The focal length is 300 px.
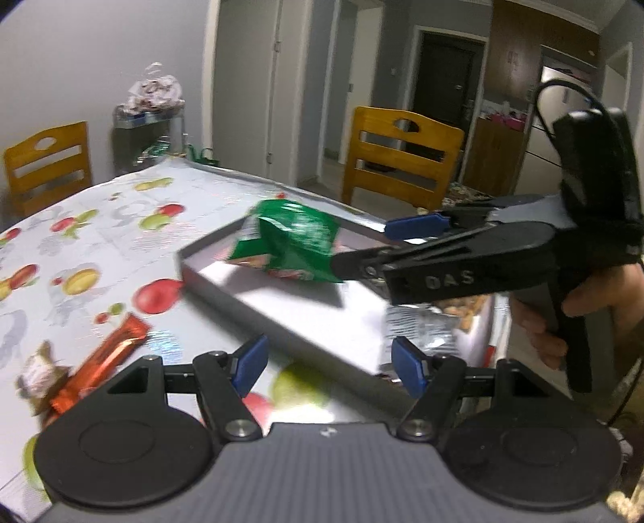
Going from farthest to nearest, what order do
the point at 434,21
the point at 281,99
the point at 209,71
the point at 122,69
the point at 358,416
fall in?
the point at 434,21, the point at 281,99, the point at 209,71, the point at 122,69, the point at 358,416

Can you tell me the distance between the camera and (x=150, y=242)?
1.192ft

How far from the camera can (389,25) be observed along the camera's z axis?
258.0cm

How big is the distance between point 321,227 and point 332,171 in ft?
9.91

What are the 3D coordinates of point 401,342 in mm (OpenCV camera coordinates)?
(33, 33, 127)

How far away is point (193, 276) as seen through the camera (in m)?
0.27

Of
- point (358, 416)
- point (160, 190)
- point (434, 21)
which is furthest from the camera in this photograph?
point (434, 21)

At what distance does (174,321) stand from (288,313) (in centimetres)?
11.3

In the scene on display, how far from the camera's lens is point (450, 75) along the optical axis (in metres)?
3.05

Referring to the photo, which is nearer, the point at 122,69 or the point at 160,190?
the point at 160,190

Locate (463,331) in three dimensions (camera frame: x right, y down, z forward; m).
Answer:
(0.130, 0.060, 0.258)

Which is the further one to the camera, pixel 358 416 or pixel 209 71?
pixel 209 71

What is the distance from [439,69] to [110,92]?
12.288ft

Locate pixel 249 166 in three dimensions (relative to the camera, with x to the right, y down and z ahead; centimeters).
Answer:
(-72.4, -95.0, 263.2)

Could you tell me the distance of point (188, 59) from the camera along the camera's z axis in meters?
1.23

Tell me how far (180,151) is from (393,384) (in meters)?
1.56

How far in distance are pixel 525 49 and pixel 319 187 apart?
9.346ft

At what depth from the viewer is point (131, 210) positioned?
1.443 ft

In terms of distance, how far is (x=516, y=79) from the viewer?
2.31 m

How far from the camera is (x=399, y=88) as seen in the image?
134.63 inches

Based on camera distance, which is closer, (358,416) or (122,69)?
(358,416)

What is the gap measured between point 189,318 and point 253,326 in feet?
0.24

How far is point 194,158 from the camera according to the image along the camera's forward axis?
1577 millimetres
